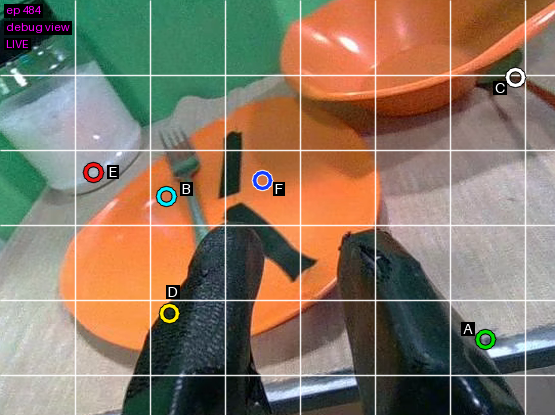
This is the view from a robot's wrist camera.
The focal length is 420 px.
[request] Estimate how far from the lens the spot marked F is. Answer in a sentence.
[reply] I'd estimate 0.298 m.
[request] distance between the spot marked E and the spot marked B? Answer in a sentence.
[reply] I get 0.100 m.
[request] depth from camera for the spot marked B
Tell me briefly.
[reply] Roughly 0.328 m.
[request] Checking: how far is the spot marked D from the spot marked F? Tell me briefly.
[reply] Roughly 0.234 m.
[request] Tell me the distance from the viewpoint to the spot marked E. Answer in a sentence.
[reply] I'd say 0.380 m.
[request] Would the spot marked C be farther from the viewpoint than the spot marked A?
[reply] Yes.
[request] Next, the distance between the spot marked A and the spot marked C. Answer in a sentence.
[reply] It's about 0.189 m.
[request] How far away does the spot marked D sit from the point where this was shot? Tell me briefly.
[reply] 0.067 m from the camera.
